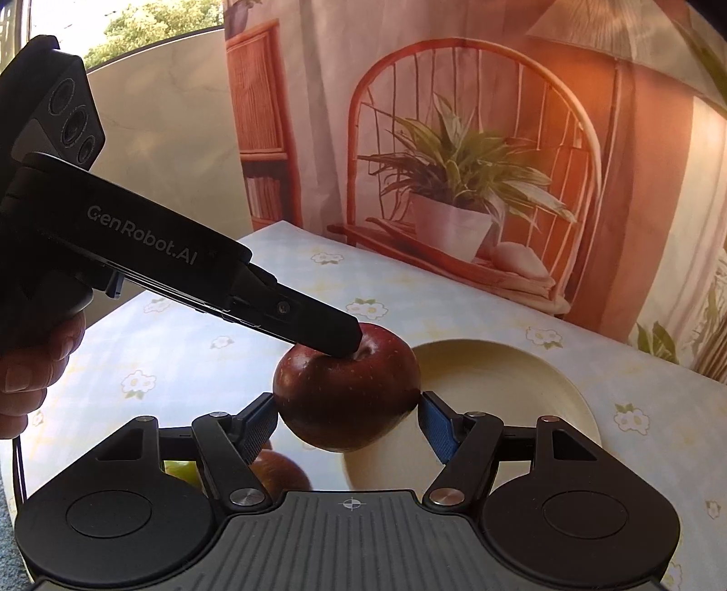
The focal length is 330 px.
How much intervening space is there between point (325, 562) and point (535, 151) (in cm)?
45.9

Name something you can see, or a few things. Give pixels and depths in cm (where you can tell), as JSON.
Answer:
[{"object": "cream plate", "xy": [536, 387], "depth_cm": 25.4}, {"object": "green fruit", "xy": [180, 470]}]

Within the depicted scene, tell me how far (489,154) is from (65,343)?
472mm

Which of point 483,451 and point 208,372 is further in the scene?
point 208,372

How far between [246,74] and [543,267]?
2.183ft

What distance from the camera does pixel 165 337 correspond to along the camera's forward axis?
14.04 inches

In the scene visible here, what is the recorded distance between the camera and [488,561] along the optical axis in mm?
40

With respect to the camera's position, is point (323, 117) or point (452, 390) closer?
point (452, 390)

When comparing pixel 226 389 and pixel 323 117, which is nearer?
pixel 226 389

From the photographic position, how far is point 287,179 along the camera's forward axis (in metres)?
0.651

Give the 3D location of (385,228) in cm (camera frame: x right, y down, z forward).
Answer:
(6.7, -15.8, 58.2)

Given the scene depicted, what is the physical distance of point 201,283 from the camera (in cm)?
7.9

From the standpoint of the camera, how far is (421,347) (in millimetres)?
285

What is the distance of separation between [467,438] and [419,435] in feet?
0.561

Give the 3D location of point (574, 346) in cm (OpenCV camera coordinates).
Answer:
(24.5, 3.0, 30.9)

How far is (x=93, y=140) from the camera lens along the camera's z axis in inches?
4.89

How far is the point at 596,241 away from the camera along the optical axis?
35.2 centimetres

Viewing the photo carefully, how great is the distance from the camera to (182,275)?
0.247 feet
